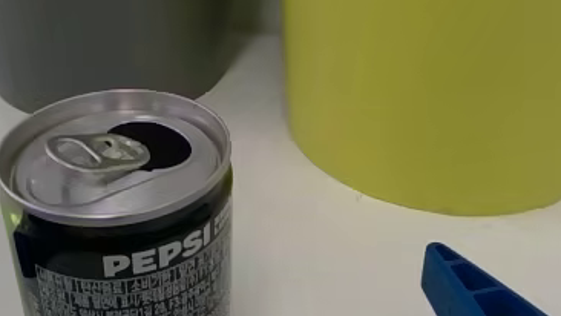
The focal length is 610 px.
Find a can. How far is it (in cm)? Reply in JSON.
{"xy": [120, 237], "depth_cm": 11.5}
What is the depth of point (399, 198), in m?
0.278
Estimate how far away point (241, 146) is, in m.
0.328
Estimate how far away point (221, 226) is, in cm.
13.1
